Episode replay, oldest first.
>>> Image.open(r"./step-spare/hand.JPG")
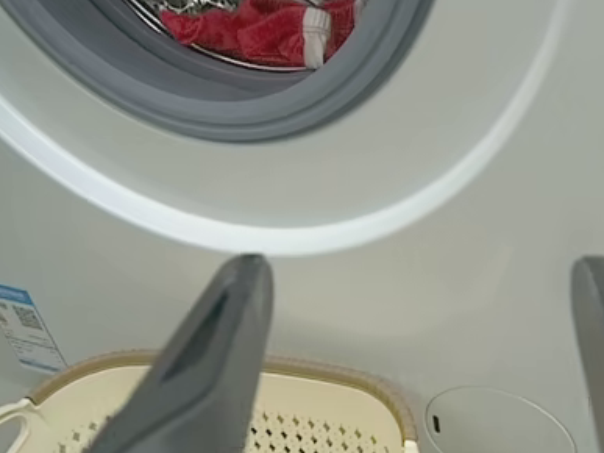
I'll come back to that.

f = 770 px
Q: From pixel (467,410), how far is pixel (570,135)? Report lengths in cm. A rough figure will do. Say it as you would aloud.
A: Twenty-three centimetres.
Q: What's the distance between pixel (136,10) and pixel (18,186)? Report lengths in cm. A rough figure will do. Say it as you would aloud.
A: Sixteen centimetres.
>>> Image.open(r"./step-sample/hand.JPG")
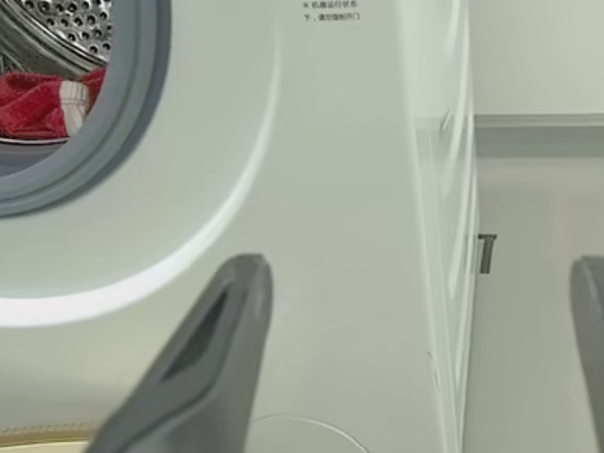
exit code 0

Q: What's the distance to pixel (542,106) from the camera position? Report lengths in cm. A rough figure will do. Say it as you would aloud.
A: One hundred one centimetres.
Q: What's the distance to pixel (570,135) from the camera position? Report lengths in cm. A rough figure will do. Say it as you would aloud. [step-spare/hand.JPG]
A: Thirty-eight centimetres.
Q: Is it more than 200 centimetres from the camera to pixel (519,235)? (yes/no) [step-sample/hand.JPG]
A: No.
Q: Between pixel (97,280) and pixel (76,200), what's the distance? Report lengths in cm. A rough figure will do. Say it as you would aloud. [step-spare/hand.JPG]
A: Eight centimetres.
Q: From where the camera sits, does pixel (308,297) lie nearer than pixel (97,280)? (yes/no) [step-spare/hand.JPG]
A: Yes.
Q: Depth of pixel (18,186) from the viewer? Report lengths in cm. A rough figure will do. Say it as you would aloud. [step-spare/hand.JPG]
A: Sixty centimetres.
